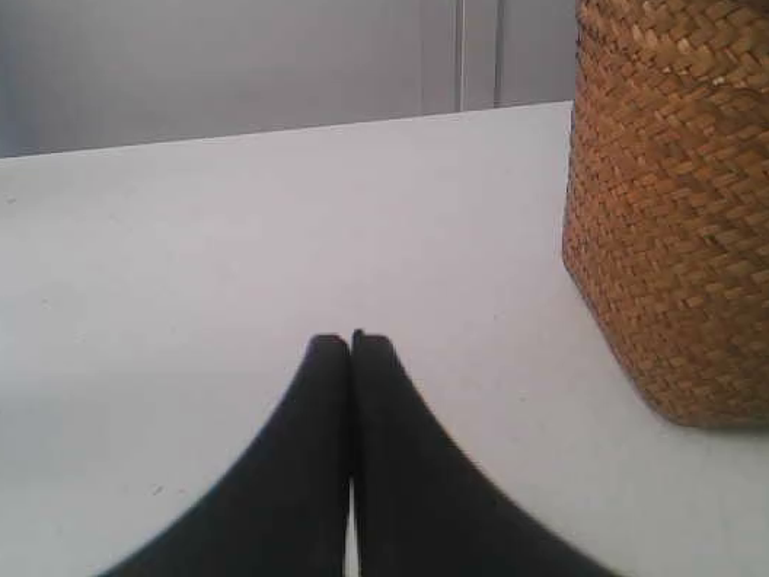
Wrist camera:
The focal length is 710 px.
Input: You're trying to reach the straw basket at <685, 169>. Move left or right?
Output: Right
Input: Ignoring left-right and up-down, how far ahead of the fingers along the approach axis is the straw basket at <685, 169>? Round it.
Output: Approx. 17 cm
